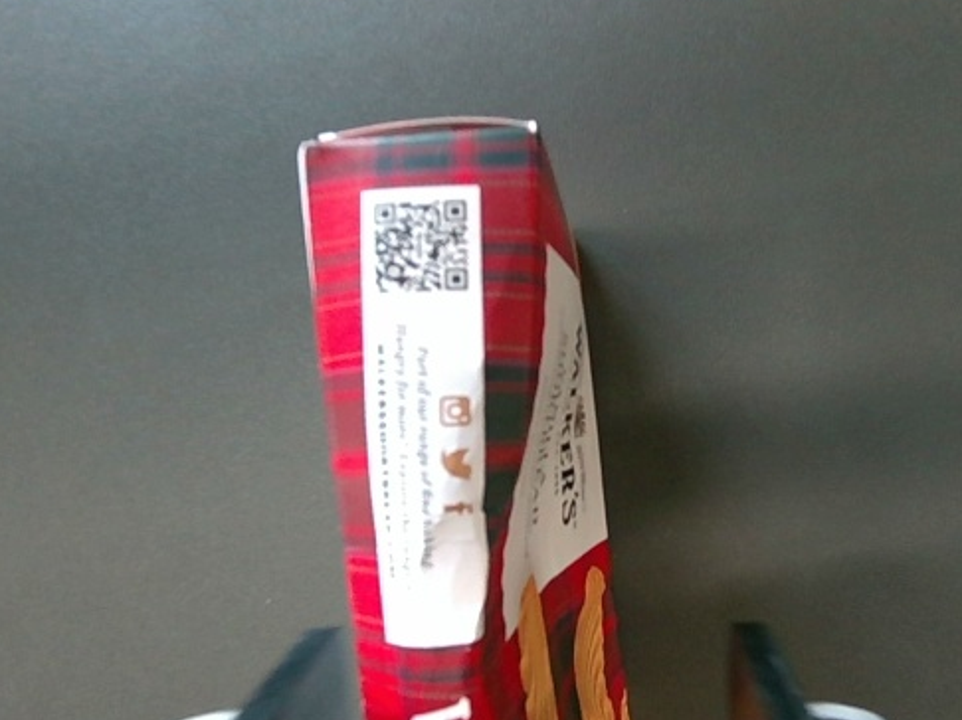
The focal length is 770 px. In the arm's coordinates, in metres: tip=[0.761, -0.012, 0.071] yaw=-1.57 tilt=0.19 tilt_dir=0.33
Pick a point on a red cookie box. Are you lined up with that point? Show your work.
Red cookie box: at (468, 503)
Where the gripper would land: (530, 637)
Error right in the picture: about -0.002 m
Error up in the picture: about 0.035 m
Picture right, in the arm's axes = (cos(yaw), sin(yaw)) = (cos(-1.57), sin(-1.57)) = (0.001, -1.000)
Picture up, in the arm's axes = (-sin(yaw), cos(yaw)) = (1.000, 0.001)
Move = error right * picture right + error up * picture up = -0.002 * (0.001, -1.000) + 0.035 * (1.000, 0.001) = (0.035, 0.002) m
New position = tip + move = (0.761, -0.012) + (0.035, 0.002) = (0.796, -0.010) m
Distance to move = sqrt(0.035^2 + 0.002^2) = 0.035 m
Lined up (within 0.02 m)? 0.035 >= 0.02, so no
